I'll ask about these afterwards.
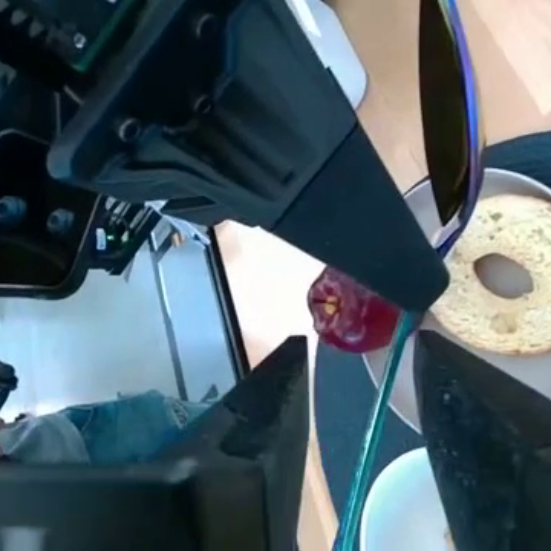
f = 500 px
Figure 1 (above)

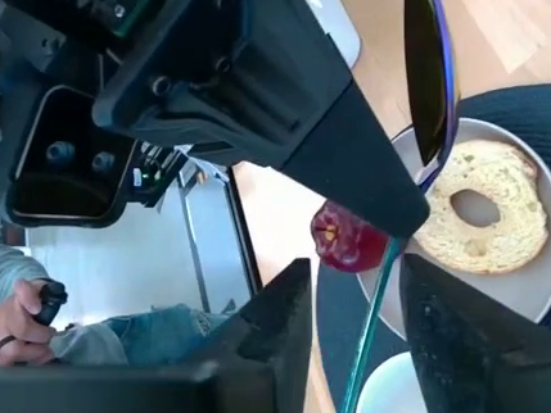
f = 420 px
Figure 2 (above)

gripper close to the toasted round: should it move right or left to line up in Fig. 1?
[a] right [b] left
[a]
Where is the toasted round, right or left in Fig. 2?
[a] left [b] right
[b]
